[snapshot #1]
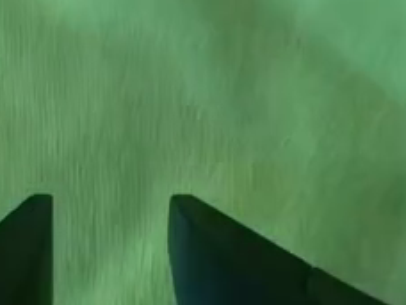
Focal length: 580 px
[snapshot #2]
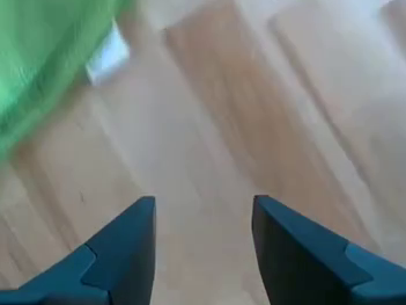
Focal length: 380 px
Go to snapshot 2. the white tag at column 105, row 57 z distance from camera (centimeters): 17.0
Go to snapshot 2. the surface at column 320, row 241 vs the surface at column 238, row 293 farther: surface at column 238, row 293
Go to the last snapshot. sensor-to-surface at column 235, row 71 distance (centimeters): 17.4
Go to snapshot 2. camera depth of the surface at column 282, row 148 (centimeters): 17.5
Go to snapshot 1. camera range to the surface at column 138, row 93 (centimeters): 15.8
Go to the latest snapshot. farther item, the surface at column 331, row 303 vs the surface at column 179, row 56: surface at column 179, row 56
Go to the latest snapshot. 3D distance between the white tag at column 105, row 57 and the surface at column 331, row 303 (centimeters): 14.1
